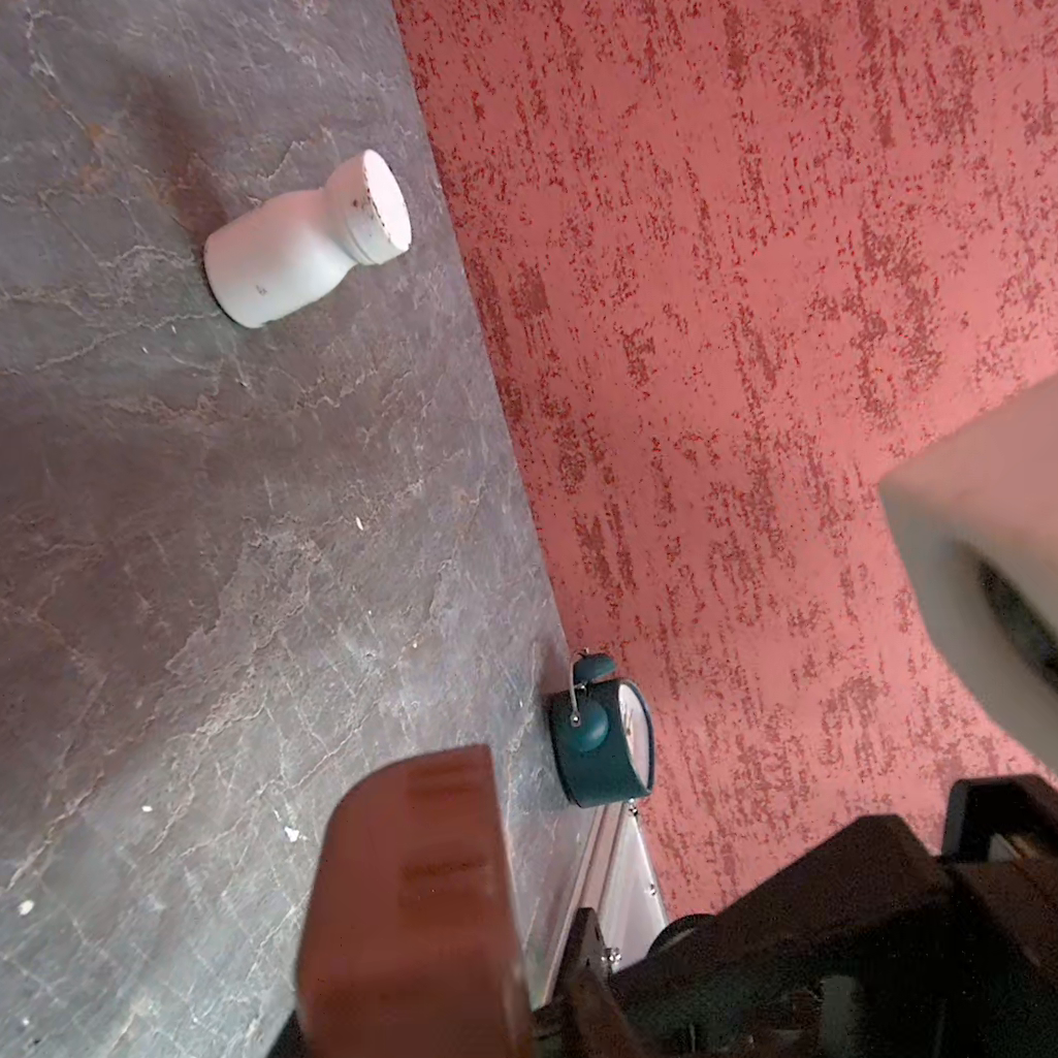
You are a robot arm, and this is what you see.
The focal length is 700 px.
If the small white plastic bottle located at (280, 255) is towed to the right on screen, is it being pulled toward the teal clock? Answer: yes
Suppose the robot picks up the small white plastic bottle located at (280, 255), then the teal clock. Which way does its hand move between the picks, right or left? Answer: right
Using the usual image convention with the origin at the top-left corner, which has a greater row index: the small white plastic bottle located at (280, 255) or the teal clock? Answer: the teal clock
A rope from the camera is just long enough to reach the small white plastic bottle located at (280, 255). Would it reach the teal clock too? Answer: no
